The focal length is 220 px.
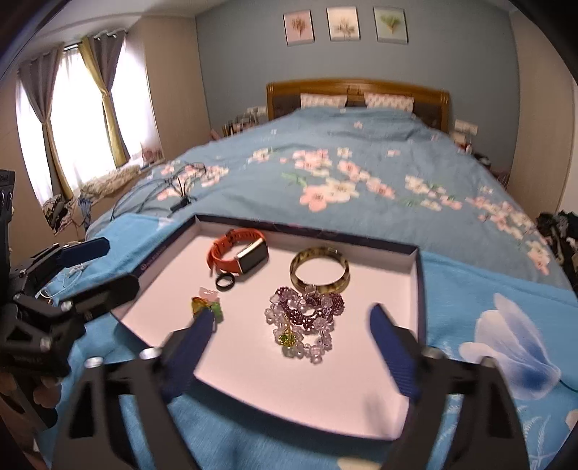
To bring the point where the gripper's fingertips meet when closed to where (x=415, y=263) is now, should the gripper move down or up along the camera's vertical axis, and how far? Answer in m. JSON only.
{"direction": "up", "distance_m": 0.023}

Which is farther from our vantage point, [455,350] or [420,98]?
[420,98]

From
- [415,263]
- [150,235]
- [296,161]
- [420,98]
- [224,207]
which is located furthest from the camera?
[420,98]

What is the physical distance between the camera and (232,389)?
14.4cm

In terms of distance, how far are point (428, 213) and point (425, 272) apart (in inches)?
12.59

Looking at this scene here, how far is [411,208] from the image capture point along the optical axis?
464mm

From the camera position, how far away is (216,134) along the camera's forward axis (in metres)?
2.52

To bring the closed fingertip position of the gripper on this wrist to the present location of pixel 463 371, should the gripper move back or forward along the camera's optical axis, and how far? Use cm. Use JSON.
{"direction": "back", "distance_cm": 7.7}

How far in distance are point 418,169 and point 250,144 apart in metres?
0.81

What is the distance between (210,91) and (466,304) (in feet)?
10.16

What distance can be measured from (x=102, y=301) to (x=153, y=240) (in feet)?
0.84

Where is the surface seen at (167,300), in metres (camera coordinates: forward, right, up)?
(0.217, -0.138, -0.057)

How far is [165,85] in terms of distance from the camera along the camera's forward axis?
1648 millimetres

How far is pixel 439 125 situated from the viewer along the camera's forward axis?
4.651 ft

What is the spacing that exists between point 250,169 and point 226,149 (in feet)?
1.89

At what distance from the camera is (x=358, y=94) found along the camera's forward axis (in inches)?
62.28

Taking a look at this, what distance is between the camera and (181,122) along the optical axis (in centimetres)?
207.0

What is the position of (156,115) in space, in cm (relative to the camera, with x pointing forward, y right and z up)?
(173.1, -142.4, 143.7)

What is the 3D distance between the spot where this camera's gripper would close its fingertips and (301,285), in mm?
84

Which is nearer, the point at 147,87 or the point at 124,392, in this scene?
the point at 124,392

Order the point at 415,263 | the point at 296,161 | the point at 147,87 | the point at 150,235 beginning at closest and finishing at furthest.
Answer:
the point at 415,263 → the point at 150,235 → the point at 296,161 → the point at 147,87

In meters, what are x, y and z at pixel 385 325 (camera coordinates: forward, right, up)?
(0.085, 0.041, -0.032)

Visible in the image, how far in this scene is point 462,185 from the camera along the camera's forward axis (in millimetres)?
616

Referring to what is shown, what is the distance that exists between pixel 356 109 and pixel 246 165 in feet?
4.52

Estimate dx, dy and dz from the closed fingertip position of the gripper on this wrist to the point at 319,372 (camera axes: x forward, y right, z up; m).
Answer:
(0.022, 0.021, -0.058)

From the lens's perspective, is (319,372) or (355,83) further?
(355,83)

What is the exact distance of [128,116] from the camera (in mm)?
1629
